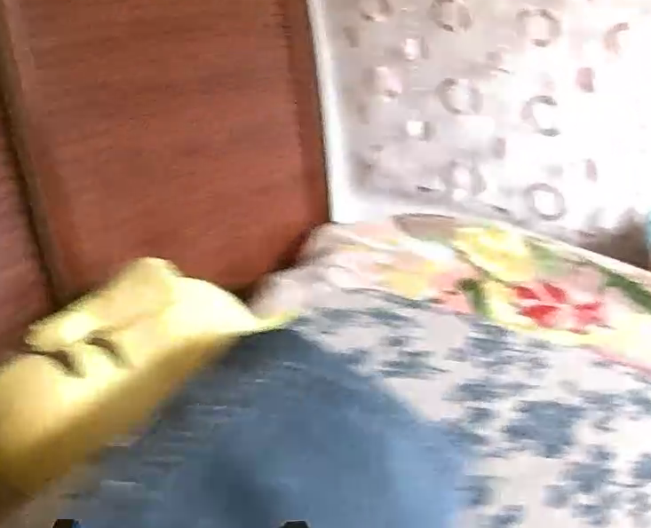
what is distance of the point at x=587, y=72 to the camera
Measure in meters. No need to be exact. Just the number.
1.80

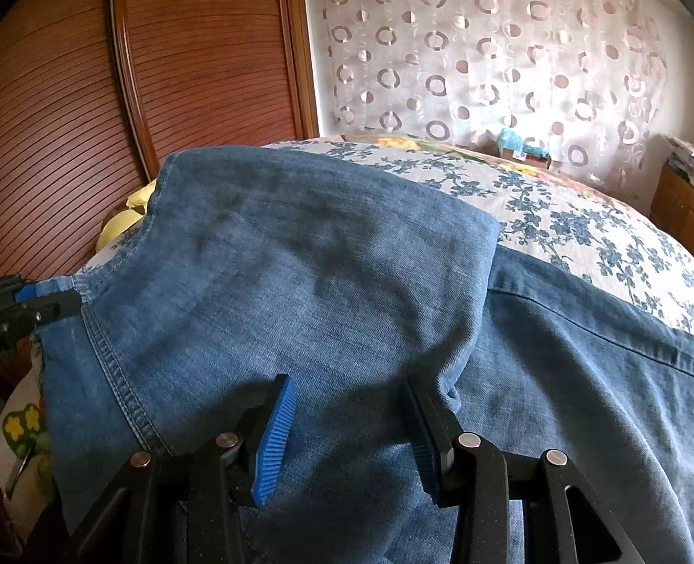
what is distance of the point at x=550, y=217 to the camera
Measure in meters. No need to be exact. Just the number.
0.26

